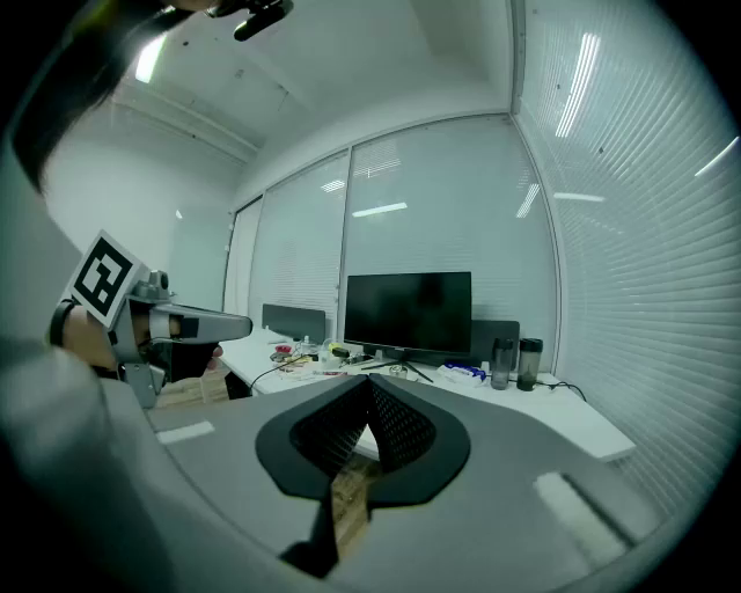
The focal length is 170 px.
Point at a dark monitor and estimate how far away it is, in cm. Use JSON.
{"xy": [402, 312], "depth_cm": 78.7}
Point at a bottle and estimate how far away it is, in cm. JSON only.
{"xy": [503, 349], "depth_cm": 53.6}
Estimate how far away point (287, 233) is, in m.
1.449
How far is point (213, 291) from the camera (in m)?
1.942
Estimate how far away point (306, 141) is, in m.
1.509
